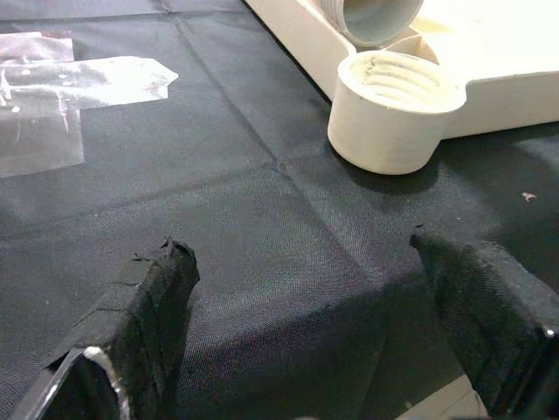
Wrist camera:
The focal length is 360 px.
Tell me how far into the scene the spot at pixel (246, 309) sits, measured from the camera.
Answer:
About 4.7 in
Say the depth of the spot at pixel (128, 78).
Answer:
About 8.2 in
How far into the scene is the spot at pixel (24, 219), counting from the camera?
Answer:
About 5.2 in
